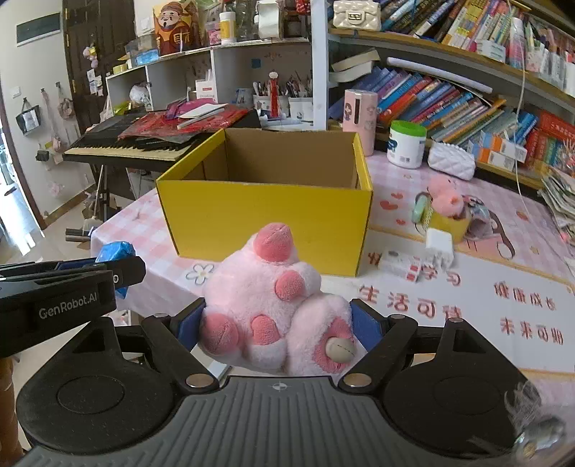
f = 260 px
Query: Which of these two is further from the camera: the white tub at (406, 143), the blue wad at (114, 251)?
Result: the white tub
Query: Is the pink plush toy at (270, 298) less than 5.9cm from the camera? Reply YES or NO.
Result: NO
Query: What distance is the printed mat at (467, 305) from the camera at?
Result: ~26.4cm
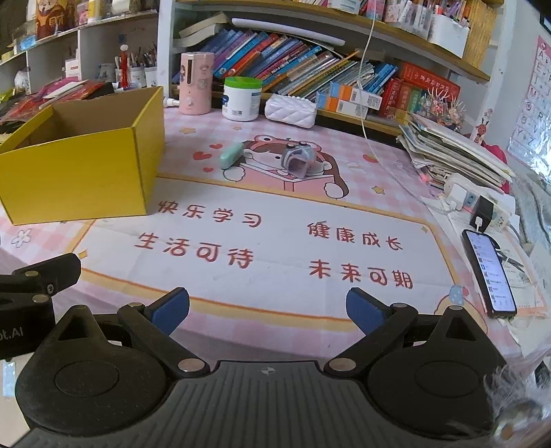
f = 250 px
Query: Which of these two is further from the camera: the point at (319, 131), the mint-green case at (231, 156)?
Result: the point at (319, 131)
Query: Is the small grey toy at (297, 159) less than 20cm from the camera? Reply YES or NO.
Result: NO
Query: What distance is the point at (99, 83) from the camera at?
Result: ~60.2cm
